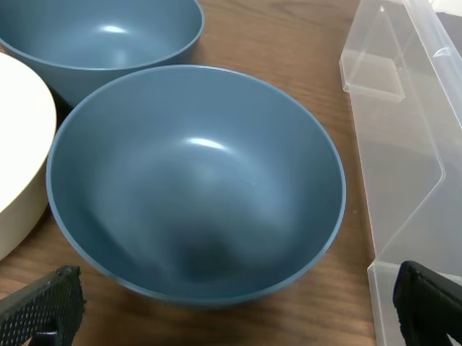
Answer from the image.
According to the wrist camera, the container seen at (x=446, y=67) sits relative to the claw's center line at 0.044 meters up.
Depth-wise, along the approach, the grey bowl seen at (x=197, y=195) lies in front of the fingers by 0.141 meters.
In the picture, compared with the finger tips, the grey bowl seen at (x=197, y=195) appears higher.
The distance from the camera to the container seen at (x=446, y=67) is 0.165 meters.
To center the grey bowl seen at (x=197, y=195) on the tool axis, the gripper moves 0.026 meters to the left and 0.057 meters down.
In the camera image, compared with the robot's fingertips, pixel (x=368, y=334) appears lower.
